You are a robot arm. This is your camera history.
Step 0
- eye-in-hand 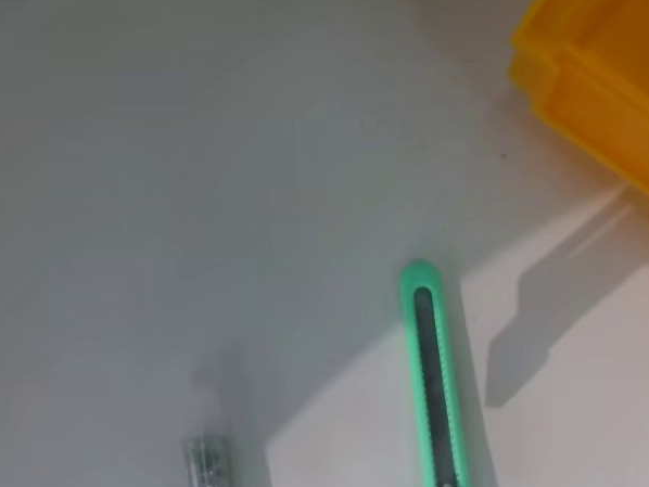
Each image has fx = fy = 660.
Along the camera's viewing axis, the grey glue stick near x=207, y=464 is 227 mm out.
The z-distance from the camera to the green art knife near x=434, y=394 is 229 mm.
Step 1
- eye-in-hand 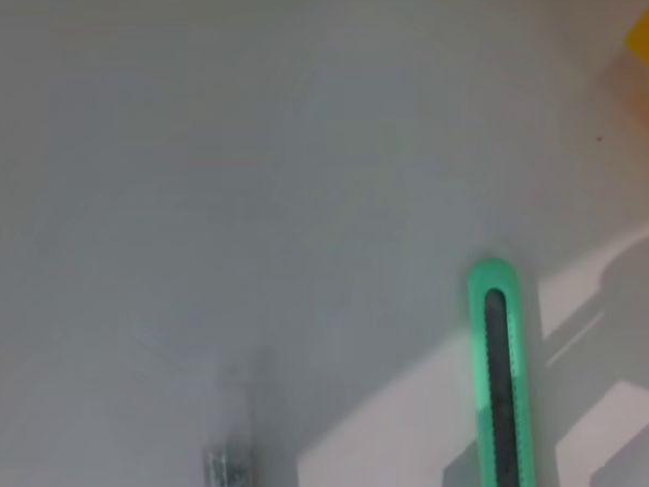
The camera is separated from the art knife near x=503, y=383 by 195 mm.
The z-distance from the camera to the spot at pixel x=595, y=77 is 214 mm.
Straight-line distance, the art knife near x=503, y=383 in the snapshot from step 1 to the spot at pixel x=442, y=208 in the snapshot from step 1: 57 mm.
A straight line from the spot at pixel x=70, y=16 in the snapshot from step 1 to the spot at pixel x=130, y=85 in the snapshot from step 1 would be 33 mm long.
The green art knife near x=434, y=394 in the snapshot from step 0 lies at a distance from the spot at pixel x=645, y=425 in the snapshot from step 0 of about 73 mm.
